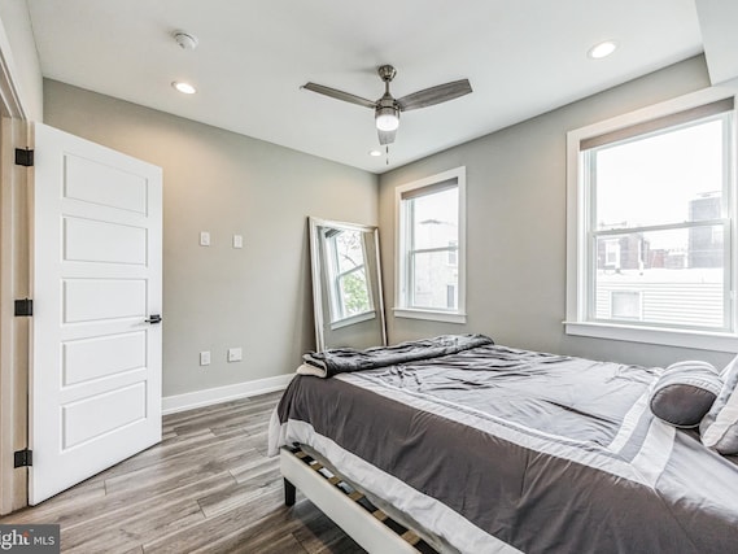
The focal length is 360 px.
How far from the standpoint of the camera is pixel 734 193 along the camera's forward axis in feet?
6.96

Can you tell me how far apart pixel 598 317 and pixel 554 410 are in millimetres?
1822

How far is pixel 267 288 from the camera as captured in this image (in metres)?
3.90

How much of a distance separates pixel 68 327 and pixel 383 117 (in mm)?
2295

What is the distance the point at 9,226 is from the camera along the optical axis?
1992 millimetres

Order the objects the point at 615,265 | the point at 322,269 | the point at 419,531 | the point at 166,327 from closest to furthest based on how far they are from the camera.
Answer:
the point at 419,531
the point at 615,265
the point at 166,327
the point at 322,269

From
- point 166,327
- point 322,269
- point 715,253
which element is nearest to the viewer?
point 715,253

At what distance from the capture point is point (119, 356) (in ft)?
8.19

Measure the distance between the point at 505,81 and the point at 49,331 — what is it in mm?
3335

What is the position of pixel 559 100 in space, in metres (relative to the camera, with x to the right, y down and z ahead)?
(1.54, -1.42, 2.83)

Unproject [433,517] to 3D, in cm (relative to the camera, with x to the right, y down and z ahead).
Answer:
(22, 79, 118)

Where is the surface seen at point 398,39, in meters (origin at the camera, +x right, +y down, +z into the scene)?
(0.19, -1.45, 2.20)

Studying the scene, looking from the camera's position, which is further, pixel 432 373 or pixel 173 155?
pixel 173 155

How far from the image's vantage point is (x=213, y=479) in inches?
87.1

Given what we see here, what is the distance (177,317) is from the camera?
3.33 meters

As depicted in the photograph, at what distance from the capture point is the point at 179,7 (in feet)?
6.61

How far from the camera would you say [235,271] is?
3.68m

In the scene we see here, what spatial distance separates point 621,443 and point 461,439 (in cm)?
47

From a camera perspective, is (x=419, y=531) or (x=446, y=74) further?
(x=446, y=74)

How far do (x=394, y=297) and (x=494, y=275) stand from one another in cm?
146

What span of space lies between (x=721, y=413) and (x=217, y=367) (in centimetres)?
359

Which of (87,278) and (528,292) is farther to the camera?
(528,292)

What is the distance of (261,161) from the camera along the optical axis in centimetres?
384
